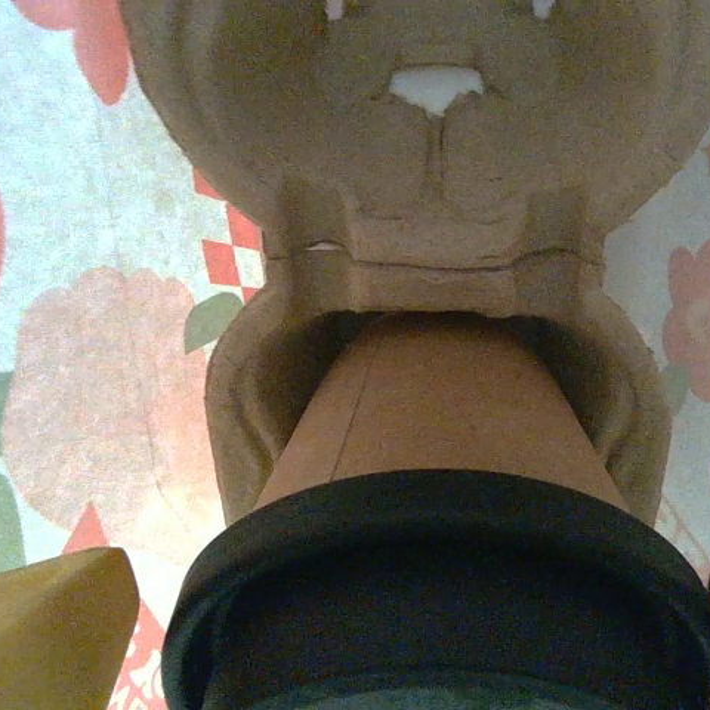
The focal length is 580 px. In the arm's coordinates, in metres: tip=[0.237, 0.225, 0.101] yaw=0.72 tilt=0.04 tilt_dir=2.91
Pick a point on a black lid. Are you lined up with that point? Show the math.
Black lid: pixel (434, 592)
Where the gripper would land: (426, 349)
Error right in the picture ≈ 0.003 m
Error up in the picture ≈ 0.014 m (measured parallel to the ground, though from here the point appears below the landing spot)
Picture right, in the arm's axes = (cos(yaw), sin(yaw)) = (cos(0.72), sin(0.72)) = (0.752, 0.659)
Picture up, in the arm's axes = (-sin(yaw), cos(yaw)) = (-0.659, 0.752)
Move = error right × picture right + error up × picture up = 0.003 × (0.752, 0.659) + 0.014 × (-0.659, 0.752) = (-0.007, 0.013) m
Target = tip + move = (0.237, 0.225) + (-0.007, 0.013) = (0.230, 0.238) m
Length of the move = √((-0.007)² + 0.013²) = 0.015 m
Lined up (within 0.02 m)? 0.015 < 0.02, so yes
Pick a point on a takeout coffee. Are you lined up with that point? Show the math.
Takeout coffee: pixel (448, 400)
Where the gripper would land: (426, 349)
Error right in the picture ≈ 0.005 m
Error up in the picture ≈ 0.019 m (measured parallel to the ground, though from here the point appears below the landing spot)
Picture right, in the arm's axes = (cos(yaw), sin(yaw)) = (cos(0.72), sin(0.72)) = (0.752, 0.659)
Picture up, in the arm's axes = (-sin(yaw), cos(yaw)) = (-0.659, 0.752)
Move = error right × picture right + error up × picture up = 0.005 × (0.752, 0.659) + 0.019 × (-0.659, 0.752) = (-0.009, 0.018) m
Target = tip + move = (0.237, 0.225) + (-0.009, 0.018) = (0.228, 0.243) m
Length of the move = √((-0.009)² + 0.018²) = 0.02012 m
Lined up (within 0.02 m)? 0.02012 ≥ 0.02, so no
